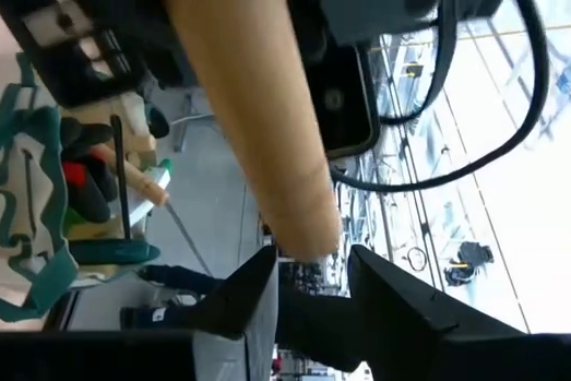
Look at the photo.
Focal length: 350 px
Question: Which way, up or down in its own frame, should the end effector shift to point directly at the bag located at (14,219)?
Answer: Go down.

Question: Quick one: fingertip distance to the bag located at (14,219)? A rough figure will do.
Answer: The bag located at (14,219) is 0.24 m away.

